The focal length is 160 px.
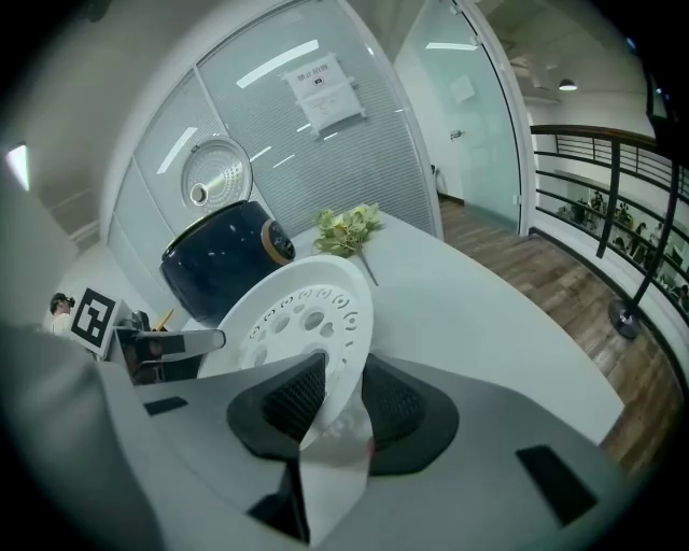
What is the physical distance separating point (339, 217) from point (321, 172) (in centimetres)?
73.8

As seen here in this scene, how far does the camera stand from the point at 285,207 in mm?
1073

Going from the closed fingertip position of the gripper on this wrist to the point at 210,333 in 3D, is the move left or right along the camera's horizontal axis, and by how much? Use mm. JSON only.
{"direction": "left", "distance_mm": 144}

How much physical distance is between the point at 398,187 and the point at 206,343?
120.2 cm

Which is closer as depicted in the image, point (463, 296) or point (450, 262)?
point (463, 296)

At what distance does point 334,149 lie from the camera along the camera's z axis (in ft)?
2.832

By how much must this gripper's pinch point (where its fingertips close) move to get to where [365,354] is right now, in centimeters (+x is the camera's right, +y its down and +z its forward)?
(2.2, 0.0, -0.6)

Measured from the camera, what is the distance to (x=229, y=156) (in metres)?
0.344

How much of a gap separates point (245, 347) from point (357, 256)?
27.9 cm

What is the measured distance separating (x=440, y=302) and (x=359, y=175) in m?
1.029

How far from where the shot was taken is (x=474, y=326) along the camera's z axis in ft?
0.452

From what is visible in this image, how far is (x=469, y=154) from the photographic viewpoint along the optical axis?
124.6cm

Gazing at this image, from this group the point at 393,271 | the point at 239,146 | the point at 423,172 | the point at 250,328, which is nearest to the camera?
the point at 250,328

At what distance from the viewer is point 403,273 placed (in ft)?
0.836

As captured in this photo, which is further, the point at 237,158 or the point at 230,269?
the point at 237,158

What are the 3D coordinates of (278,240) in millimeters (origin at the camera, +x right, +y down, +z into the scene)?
(-129, -69, 312)

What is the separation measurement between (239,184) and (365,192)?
82.7 centimetres

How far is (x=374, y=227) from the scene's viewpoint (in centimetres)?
46.5

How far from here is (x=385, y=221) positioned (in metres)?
0.469

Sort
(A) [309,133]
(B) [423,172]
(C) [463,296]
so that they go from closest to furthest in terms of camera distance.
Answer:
(C) [463,296] → (A) [309,133] → (B) [423,172]

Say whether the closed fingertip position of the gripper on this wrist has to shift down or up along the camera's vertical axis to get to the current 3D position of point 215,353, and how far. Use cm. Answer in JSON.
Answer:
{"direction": "down", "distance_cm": 4.3}

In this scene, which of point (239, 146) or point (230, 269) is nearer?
point (230, 269)

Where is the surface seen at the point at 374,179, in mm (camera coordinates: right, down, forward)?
(210, -627, 964)

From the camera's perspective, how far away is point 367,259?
337mm

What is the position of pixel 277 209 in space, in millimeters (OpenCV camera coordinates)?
(-467, -473, 1081)

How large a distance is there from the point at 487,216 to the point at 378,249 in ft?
6.603

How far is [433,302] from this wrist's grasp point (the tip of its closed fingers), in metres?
0.146
